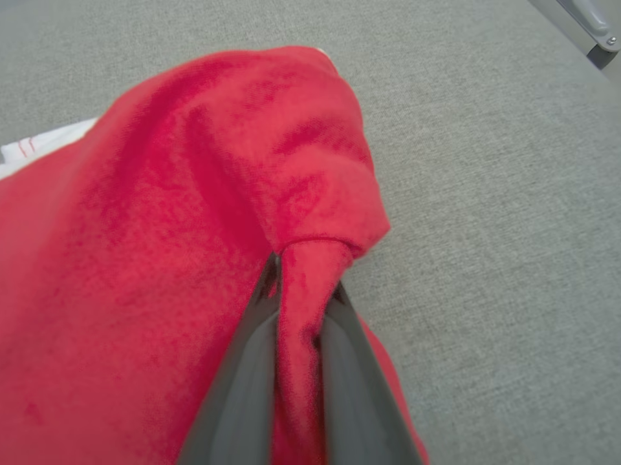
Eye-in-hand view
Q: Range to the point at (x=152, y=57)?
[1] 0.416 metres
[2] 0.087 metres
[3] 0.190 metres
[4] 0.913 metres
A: 3
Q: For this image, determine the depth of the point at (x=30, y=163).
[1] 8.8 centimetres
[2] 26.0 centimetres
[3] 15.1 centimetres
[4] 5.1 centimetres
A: 3
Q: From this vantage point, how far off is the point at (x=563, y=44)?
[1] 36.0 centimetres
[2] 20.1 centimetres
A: 2
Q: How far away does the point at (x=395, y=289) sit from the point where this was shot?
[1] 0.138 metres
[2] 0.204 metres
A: 1
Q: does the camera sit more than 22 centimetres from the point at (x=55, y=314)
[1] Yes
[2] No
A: 2
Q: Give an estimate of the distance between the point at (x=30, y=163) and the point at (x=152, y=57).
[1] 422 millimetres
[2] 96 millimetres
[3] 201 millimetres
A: 2
